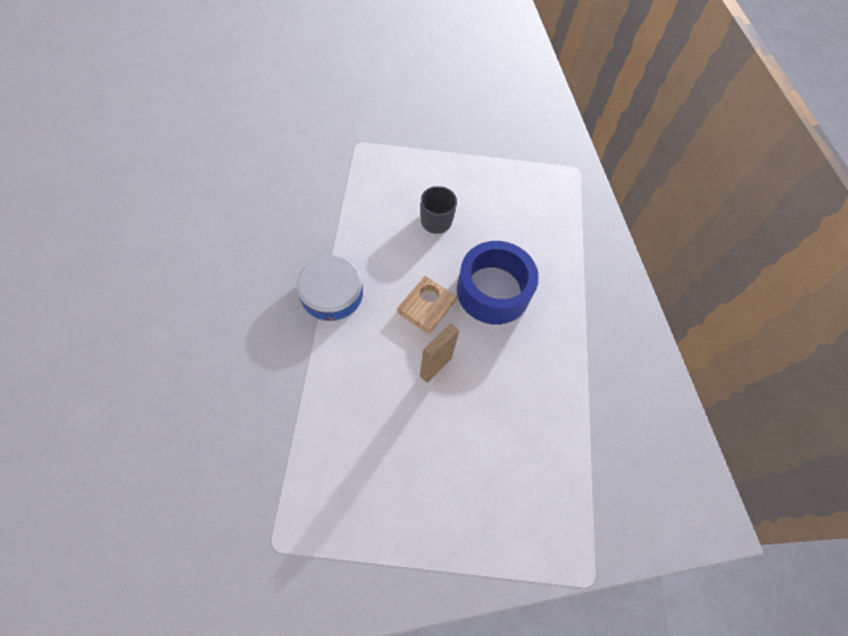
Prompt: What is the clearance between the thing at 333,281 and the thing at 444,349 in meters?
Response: 0.12

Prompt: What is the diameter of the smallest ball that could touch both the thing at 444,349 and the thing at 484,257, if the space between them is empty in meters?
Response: 0.07

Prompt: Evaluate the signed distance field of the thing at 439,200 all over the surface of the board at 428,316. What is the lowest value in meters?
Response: 0.08

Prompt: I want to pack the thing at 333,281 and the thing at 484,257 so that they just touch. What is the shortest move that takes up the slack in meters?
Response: 0.13

